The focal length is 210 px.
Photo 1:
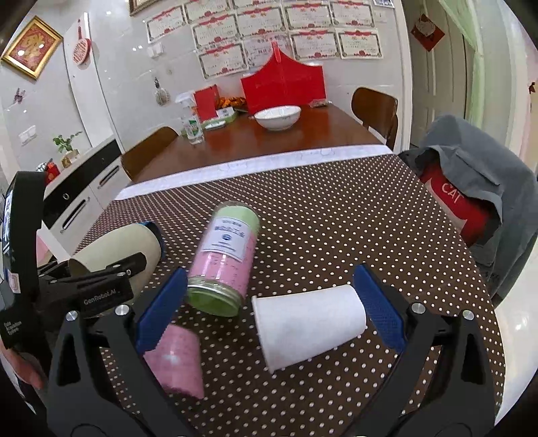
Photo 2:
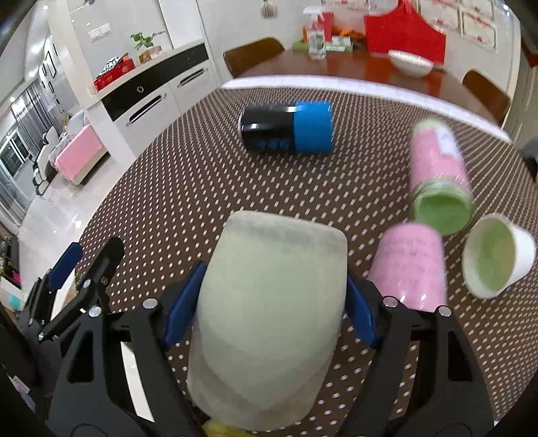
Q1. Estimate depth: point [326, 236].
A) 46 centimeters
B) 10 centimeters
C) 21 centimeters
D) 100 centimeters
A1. B

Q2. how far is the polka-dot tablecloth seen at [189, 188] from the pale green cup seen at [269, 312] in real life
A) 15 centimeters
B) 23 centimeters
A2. B

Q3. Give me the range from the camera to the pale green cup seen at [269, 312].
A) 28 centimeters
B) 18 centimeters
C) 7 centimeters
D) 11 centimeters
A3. C

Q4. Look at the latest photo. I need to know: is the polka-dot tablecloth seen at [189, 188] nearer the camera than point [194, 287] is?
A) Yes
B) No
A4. B

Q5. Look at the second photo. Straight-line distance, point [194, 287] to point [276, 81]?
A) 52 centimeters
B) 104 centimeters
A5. A

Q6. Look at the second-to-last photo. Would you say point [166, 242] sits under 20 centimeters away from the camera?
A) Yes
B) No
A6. B

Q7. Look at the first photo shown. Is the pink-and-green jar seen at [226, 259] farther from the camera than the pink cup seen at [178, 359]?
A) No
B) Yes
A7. B

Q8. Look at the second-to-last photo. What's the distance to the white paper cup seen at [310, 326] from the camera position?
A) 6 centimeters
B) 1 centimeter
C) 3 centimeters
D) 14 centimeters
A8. D

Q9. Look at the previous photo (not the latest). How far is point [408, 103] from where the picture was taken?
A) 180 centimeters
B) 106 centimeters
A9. B

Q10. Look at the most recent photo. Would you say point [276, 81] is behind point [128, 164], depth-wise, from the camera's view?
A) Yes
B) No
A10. B

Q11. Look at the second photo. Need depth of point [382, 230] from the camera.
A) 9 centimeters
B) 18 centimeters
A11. B

